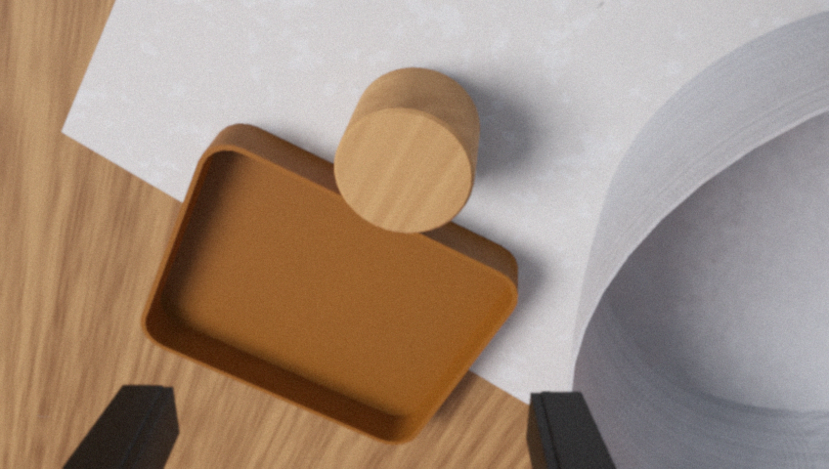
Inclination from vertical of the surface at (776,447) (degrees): 12°
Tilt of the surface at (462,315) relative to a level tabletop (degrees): 0°
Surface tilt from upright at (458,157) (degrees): 90°
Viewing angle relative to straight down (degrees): 34°
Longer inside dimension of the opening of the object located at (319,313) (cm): 12.8 centimeters
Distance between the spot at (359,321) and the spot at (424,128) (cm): 12.1 centimeters
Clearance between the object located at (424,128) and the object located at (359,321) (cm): 0.7 centimeters
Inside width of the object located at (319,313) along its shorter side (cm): 10.9 centimeters
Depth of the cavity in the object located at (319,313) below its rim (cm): 1.6 centimeters
